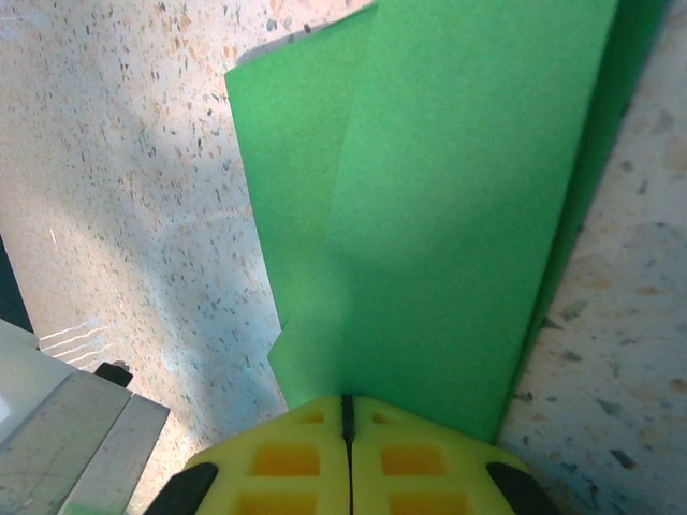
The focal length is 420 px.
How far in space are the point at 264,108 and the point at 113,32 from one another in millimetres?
83

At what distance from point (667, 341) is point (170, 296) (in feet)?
0.495

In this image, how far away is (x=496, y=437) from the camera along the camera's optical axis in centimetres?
6.9

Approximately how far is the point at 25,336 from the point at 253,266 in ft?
0.202

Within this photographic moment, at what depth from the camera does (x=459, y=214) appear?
5.8cm

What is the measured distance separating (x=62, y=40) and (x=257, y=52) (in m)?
0.131

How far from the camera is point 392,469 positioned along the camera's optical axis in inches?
2.78

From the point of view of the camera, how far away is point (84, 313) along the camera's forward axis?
29.0cm

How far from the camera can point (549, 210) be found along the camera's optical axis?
0.051 m

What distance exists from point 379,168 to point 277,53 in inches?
1.25

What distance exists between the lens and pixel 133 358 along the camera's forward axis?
0.227m

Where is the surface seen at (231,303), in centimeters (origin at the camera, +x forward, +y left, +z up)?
(12.4, 3.3, -1.2)

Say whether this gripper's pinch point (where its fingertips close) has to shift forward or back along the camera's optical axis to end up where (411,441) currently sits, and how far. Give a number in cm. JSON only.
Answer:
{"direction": "back", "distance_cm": 2.3}

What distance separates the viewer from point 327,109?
2.80 inches

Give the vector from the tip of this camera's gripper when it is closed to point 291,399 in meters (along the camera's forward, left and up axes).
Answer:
(0.017, 0.015, -0.002)

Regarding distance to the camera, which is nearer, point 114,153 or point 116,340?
point 114,153

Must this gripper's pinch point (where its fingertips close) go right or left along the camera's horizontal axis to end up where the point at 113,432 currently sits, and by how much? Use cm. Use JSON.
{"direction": "left", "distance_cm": 4.8}

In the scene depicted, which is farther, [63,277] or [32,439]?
[63,277]

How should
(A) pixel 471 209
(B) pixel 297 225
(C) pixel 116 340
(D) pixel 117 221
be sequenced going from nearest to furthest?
(A) pixel 471 209 < (B) pixel 297 225 < (D) pixel 117 221 < (C) pixel 116 340

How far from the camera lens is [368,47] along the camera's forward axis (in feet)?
0.202

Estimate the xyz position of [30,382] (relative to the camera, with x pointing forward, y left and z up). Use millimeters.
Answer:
(85, 64, -25)

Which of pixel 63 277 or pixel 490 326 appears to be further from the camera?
pixel 63 277

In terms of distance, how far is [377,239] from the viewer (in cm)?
7.1

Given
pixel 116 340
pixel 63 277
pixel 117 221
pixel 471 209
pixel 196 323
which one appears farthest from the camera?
pixel 63 277

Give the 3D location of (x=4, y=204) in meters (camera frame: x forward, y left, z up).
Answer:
(0.428, 0.350, 0.059)

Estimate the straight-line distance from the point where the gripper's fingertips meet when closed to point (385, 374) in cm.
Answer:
1.9

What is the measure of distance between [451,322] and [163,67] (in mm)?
102
